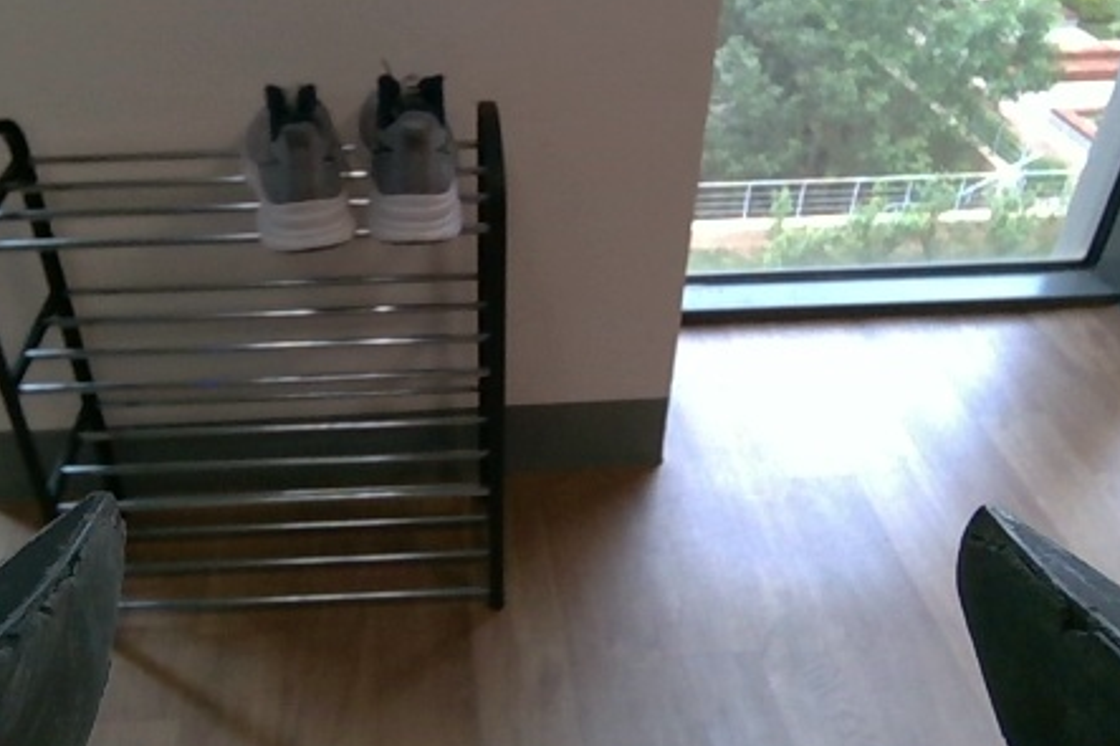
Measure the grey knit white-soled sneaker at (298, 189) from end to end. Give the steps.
Real size ≈ 13.3 cm
Edge pixels: (283, 89), (307, 249)
Size in the image = √((307 - 283)² + (249 - 89)²) = 162 px
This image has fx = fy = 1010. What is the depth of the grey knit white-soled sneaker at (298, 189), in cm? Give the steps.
Depth = focal length × real size / size in the image = 1010 × 13.3 / 162 = 82.9 cm
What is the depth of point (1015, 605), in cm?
9.0
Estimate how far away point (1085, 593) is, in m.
0.083
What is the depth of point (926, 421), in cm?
134.4
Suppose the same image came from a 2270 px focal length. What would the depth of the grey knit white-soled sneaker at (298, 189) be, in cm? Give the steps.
Depth = focal length × real size / size in the image = 2270 × 13.3 / 162 = 186.4 cm
